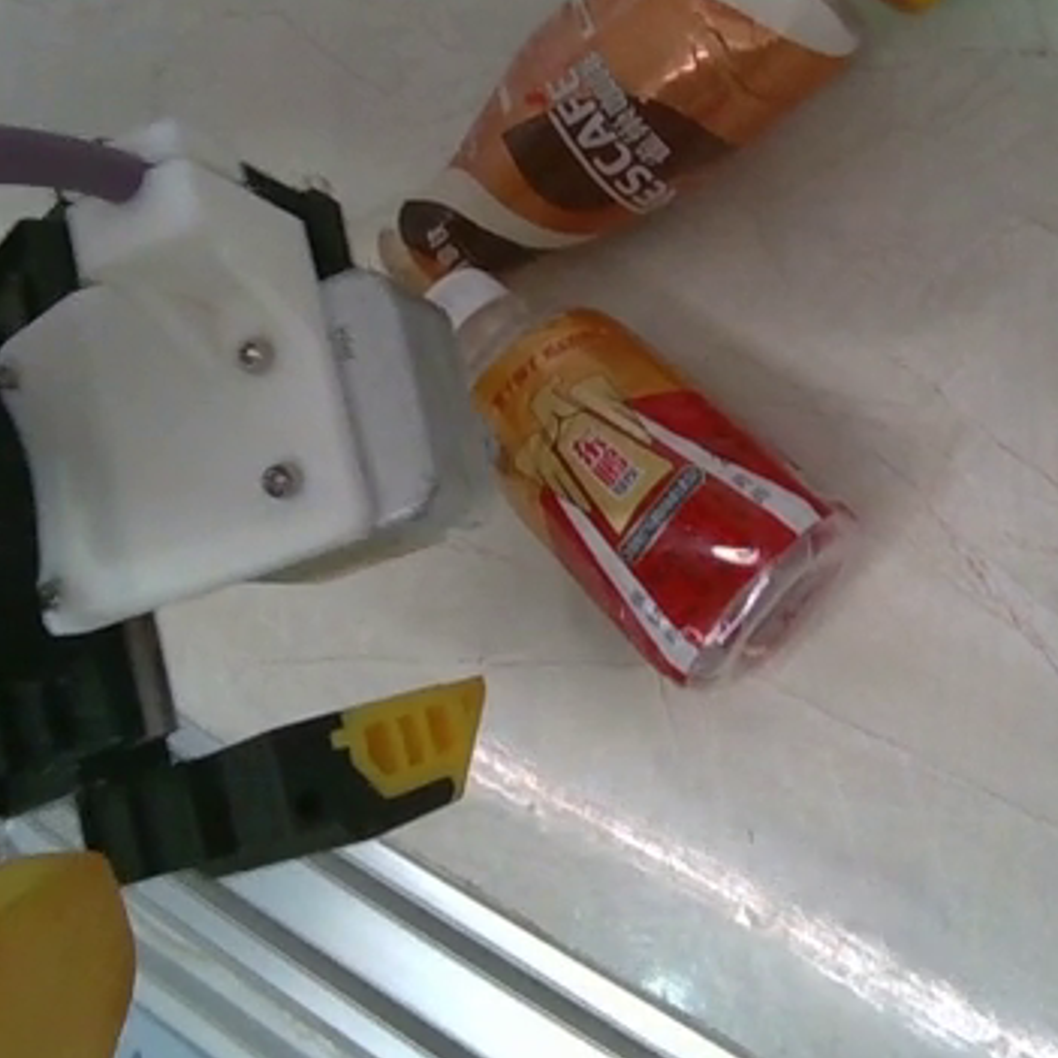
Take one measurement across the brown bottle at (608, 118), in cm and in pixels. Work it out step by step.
Actual size ≈ 5.6 cm
Edges: (540, 28), (671, 201)
Size in the image = √((671 - 540)² + (201 - 28)²) = 217 px
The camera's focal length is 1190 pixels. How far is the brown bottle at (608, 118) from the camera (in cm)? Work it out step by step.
Distance = focal length · actual size / size in the image = 1190 · 5.6 / 217 = 30.7 cm
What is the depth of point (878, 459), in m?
0.32
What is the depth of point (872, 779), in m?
0.31
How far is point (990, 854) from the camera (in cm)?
29.8
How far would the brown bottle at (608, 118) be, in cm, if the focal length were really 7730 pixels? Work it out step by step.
Distance = focal length · actual size / size in the image = 7730 · 5.6 / 217 = 199.5 cm
